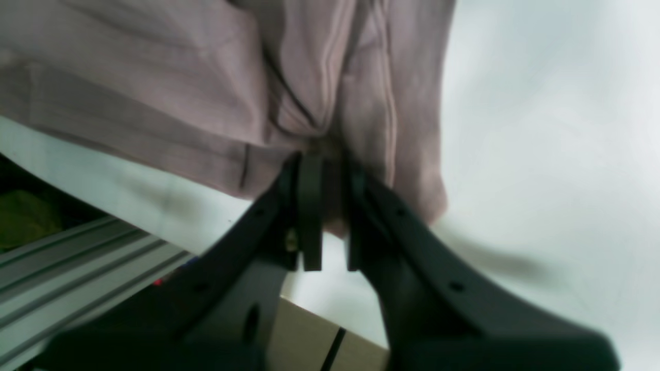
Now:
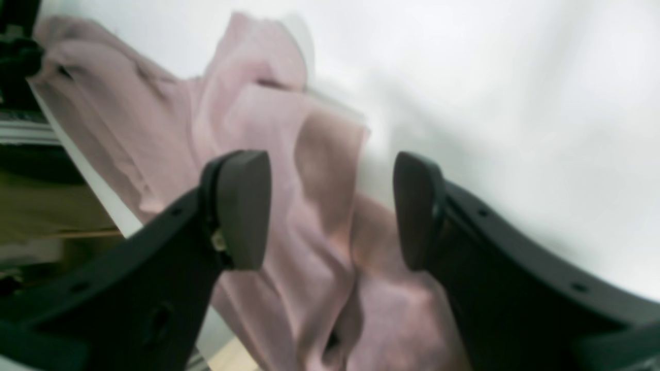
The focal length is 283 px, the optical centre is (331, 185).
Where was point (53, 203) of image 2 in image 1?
out of view
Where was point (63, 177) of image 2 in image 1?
out of view
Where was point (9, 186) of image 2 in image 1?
out of view
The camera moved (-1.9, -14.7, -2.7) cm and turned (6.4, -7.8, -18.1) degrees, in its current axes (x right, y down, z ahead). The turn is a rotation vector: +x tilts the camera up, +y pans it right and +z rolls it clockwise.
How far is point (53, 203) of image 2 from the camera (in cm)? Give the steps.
Match in image 1: out of view, so can't triangulate
Estimated depth ≈ 77.1 cm
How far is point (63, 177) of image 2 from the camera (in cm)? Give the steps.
Match in image 1: out of view, so can't triangulate
Estimated depth ≈ 80.2 cm
